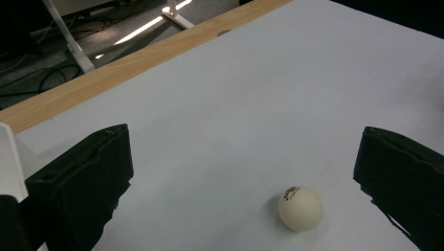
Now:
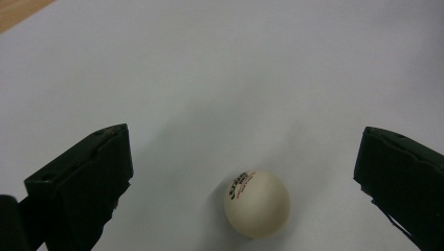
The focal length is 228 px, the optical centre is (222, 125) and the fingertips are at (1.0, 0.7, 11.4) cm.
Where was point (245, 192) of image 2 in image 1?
[295, 196]
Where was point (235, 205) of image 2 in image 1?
[287, 204]
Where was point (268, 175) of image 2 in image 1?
[309, 190]
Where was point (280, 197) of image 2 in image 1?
[317, 203]
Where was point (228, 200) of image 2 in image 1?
[283, 202]
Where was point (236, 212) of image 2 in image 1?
[288, 209]
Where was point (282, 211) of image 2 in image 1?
[318, 213]
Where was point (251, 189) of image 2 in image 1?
[299, 195]
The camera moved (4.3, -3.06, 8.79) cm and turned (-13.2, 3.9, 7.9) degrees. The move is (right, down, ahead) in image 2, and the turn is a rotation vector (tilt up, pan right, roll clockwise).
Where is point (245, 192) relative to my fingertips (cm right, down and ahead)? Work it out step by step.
In image 1: (295, 196)
Lens distortion: small
Corrected for the turn = (295, 196) rotated by (13.2, -3.9, -7.9) degrees = (281, 132)
Disparity in y = 132 - 192 = -60 px
Pixels from centre = 132 - 125 = 7 px
Depth = (focal length × move down - pixels from centre × move ahead) / disparity = (228 × (-3.06) - 7 × 8.79) / (-60) = (-697.68 - 61.53) / (-60) = -759.21 / (-60) = 12.7 cm
Right of the camera = (x - centre x) × depth / focal length = (245 - 222) × 12.7 / 228 = 1.3 cm
Down from the camera = (y - centre y) × depth / focal length = (192 - 125) × 12.7 / 228 = 3.7 cm
From the fingertips = (right, down, depth) - fingertips = (1.3, 3.7, 12.7) - (1.0, 0.7, 11.4) = (0.3, 3.0, 1.3) cm
Between the fingers? no
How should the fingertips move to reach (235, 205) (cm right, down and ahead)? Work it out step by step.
In image 1: (287, 204)
Lens distortion: small
Corrected for the turn = (287, 204) rotated by (13.2, -3.9, -7.9) degrees = (274, 140)
Disparity in y = 140 - 205 = -65 px
Pixels from centre = 140 - 125 = 15 px
Depth = (focal length × move down - pixels from centre × move ahead) / disparity = (228 × (-3.06) - 15 × 8.79) / (-65) = (-697.68 - 131.85) / (-65) = -829.53 / (-65) = 12.8 cm
Right of the camera = (x - centre x) × depth / focal length = (235 - 222) × 12.8 / 228 = 0.7 cm
Down from the camera = (y - centre y) × depth / focal length = (205 - 125) × 12.8 / 228 = 4.5 cm
From the fingertips = (right, down, depth) - fingertips = (0.7, 4.5, 12.8) - (1.0, 0.7, 11.4) = (-0.3, 3.8, 1.4) cm
Between the fingers? no
